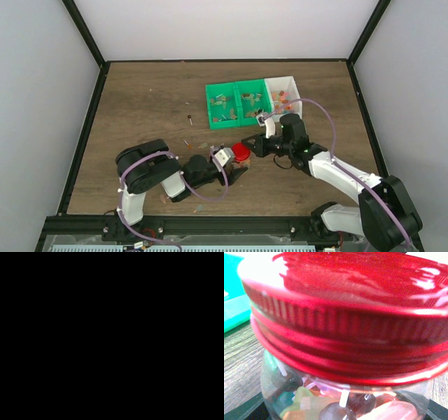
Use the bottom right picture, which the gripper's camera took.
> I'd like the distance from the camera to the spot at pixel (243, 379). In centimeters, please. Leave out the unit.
14.6
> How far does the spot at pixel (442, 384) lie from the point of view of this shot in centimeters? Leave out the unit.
17.3
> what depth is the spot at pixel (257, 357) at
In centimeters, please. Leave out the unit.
17.0
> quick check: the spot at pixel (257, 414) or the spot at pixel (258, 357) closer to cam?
spot at pixel (257, 414)
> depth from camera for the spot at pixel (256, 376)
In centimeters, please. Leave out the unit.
15.0
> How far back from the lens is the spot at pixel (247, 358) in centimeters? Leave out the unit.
16.8
